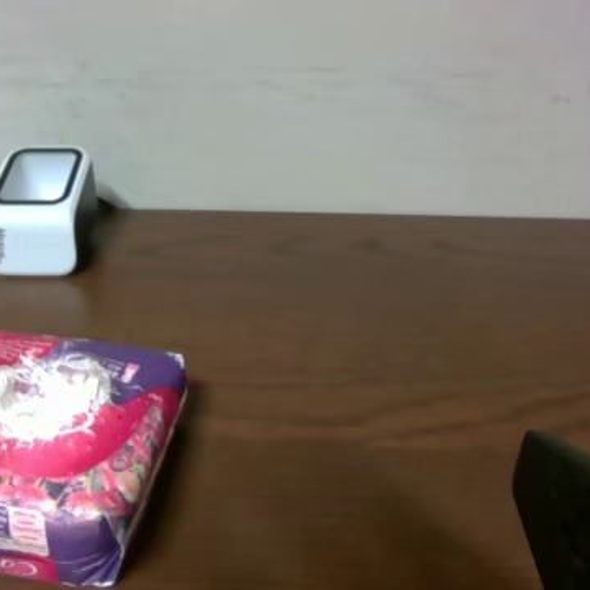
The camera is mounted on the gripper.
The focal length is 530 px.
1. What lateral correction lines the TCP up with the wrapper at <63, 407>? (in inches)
I'd say 3.3 in to the left.
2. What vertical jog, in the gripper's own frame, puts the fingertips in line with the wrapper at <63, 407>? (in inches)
The gripper should go 3.3 in down.
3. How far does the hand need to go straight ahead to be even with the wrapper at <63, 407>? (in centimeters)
Looks like 13.7 cm.
